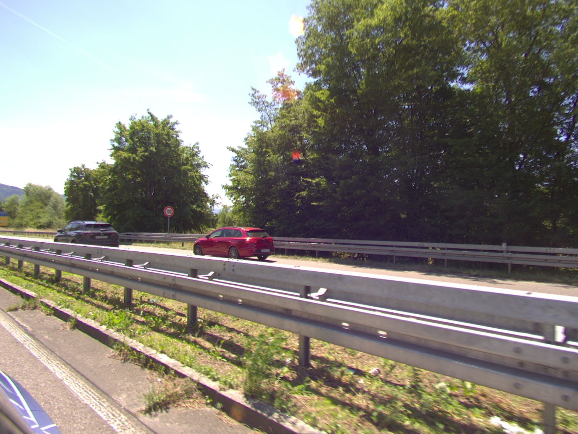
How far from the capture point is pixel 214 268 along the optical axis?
557 inches

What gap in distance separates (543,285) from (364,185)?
8347 mm

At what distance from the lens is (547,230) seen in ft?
44.6

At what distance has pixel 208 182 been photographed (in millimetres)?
41198

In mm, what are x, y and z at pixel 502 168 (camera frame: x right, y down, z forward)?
(8522, -1882, 13986)

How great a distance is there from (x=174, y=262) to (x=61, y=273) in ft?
19.8

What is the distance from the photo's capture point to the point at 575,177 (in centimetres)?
1229

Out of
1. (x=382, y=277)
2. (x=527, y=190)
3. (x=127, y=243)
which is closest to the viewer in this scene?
(x=382, y=277)

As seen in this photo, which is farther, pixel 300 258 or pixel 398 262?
pixel 398 262

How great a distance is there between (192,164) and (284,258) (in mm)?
24872

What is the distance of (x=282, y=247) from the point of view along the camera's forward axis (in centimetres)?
1311

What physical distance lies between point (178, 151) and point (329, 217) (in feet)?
79.0

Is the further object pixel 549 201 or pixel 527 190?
pixel 549 201

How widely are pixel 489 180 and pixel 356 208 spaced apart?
6254mm

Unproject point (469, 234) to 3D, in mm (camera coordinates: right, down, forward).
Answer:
(7198, 693, 14066)

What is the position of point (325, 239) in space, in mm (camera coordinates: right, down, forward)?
(1892, 1150, 18530)

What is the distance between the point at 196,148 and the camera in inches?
1609

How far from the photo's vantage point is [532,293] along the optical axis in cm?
799

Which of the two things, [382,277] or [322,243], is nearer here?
[382,277]

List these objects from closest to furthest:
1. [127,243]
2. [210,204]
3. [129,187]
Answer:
[127,243]
[129,187]
[210,204]

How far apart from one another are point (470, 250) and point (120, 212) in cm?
3123

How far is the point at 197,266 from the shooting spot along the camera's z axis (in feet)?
48.6

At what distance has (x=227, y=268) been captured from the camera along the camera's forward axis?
1390 cm
